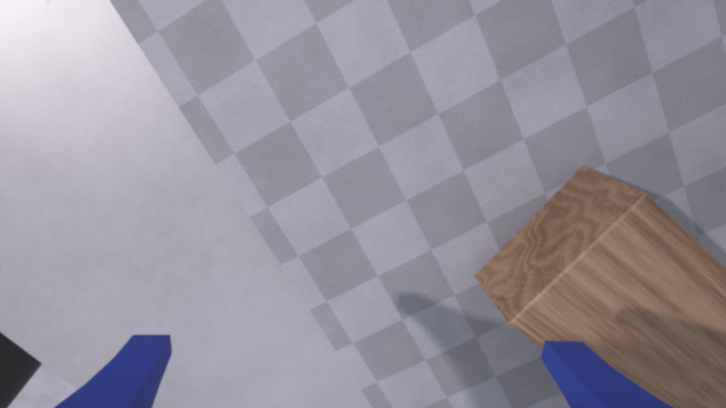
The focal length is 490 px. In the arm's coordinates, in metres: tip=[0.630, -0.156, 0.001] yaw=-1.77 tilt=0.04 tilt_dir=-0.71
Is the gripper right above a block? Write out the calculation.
Block: pixel (621, 291)
Going straight down, the gripper lands at: (332, 209)
Offset right in the image ≈ 0.083 m
Offset up in the image ≈ -0.013 m
Image right, in the arm's axes = (cos(yaw), sin(yaw)) = (cos(-1.77), sin(-1.77)) = (-0.198, -0.980)
Image up, in the arm's axes = (-sin(yaw), cos(yaw)) = (0.980, -0.198)
Move = offset right × image right + offset up × image up = 0.083 × (-0.198, -0.980) + (-0.013) × (0.980, -0.198) = (-0.029, -0.079) m
New position = tip + move = (0.630, -0.156) + (-0.029, -0.079) = (0.601, -0.235) m
Distance to move = √((-0.029)² + (-0.079)²) = 0.084 m
Lined up (within 0.02 m)? 0.084 ≥ 0.02, so no
